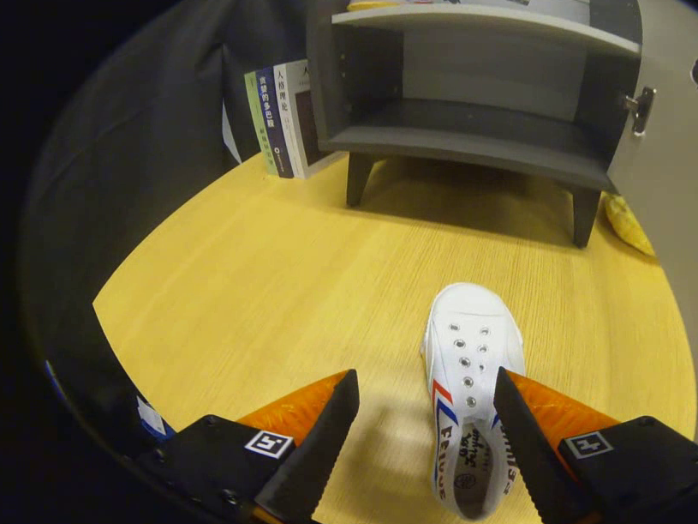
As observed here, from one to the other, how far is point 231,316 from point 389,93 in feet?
1.500

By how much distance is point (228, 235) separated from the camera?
1.323ft

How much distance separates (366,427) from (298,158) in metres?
0.441

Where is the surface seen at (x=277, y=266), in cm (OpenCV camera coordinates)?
(-8.9, 0.5, 33.6)

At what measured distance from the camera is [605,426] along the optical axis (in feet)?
0.169

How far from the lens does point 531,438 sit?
6.7 centimetres

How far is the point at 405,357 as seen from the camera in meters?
0.227

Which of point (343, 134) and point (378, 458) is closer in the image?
point (378, 458)

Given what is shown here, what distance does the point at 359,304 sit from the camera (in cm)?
27.6

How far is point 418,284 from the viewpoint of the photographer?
279 millimetres

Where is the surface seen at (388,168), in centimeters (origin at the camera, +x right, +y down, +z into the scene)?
(5.9, -18.4, 45.6)

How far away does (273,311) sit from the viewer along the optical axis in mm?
290

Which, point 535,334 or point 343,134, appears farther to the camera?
point 343,134

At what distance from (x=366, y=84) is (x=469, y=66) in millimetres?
239

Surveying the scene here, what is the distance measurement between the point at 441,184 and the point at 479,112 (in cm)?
16.2

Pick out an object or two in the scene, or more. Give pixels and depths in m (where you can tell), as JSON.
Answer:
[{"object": "grey shoe cabinet", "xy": [470, 75], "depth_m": 0.386}, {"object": "latch", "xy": [640, 108]}, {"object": "wooden table", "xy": [265, 290], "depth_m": 0.314}, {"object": "white canvas shoe", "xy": [470, 376], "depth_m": 0.162}]

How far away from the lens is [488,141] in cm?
26.3

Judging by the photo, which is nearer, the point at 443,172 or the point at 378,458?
the point at 378,458
